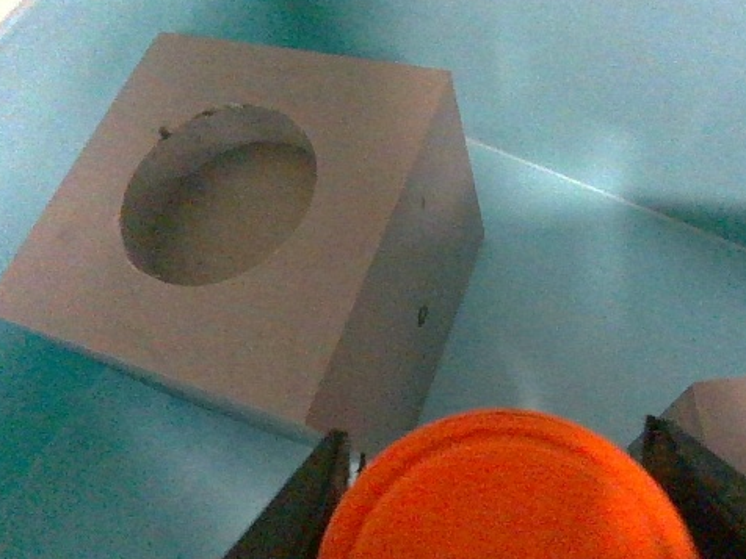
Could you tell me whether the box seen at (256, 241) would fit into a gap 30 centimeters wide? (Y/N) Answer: Y
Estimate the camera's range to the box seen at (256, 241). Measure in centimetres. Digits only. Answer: 15.7
